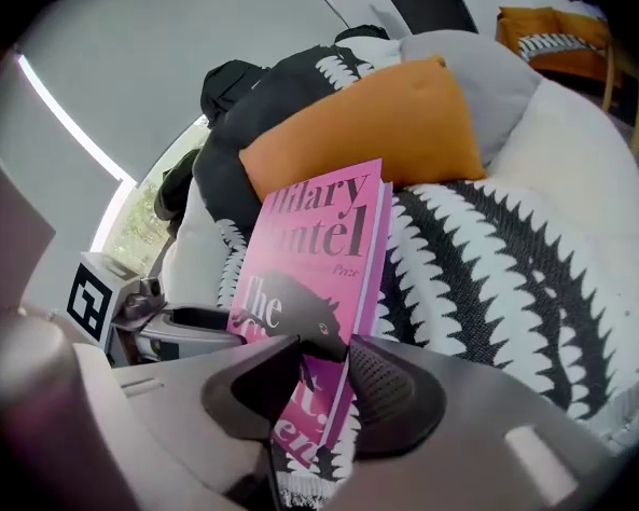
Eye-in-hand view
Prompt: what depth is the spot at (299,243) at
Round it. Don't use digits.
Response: six inches

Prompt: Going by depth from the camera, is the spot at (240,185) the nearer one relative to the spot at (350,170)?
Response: no

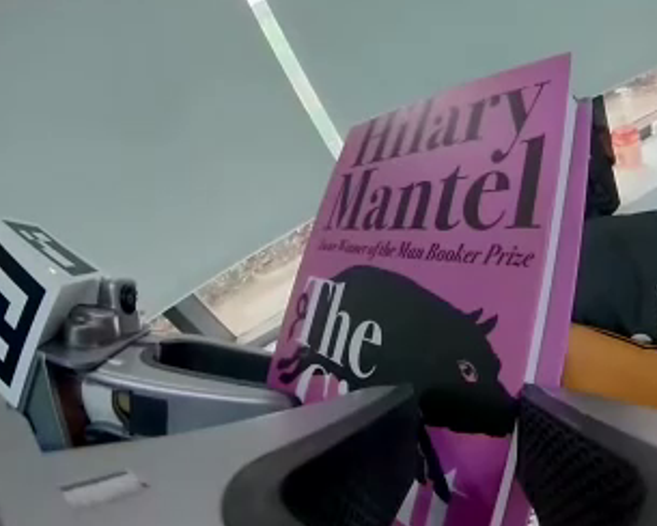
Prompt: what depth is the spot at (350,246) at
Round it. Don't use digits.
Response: six inches

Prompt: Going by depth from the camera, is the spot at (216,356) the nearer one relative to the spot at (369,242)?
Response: no

